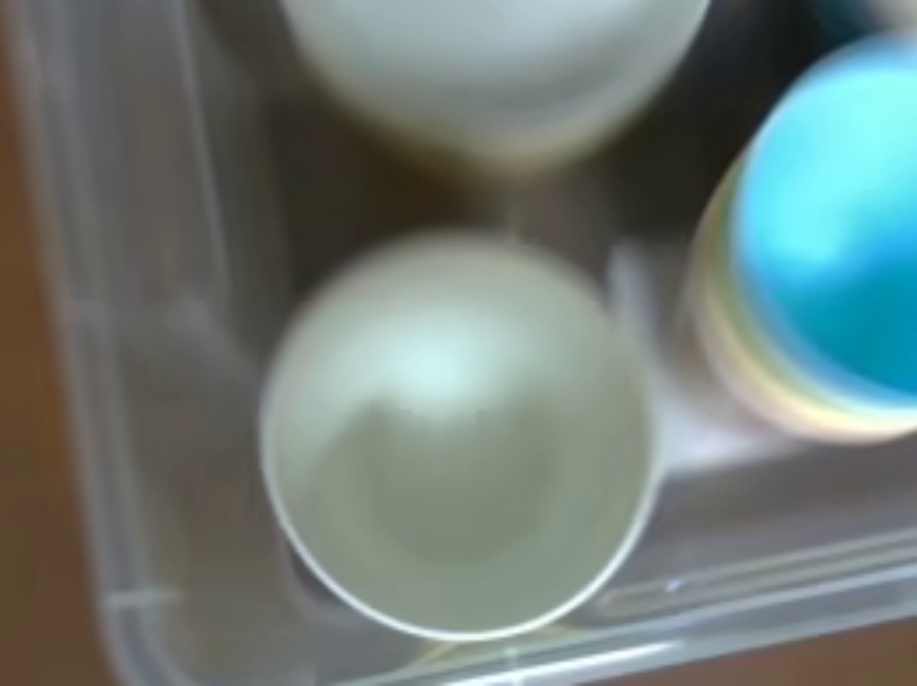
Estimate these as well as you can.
Prompt: Do you know how wide the white cup near (456, 425) is?
Response: 2.9 inches

Prompt: Could you estimate how far the white cup near (456, 425) is from the camera?
Response: 8.7 inches

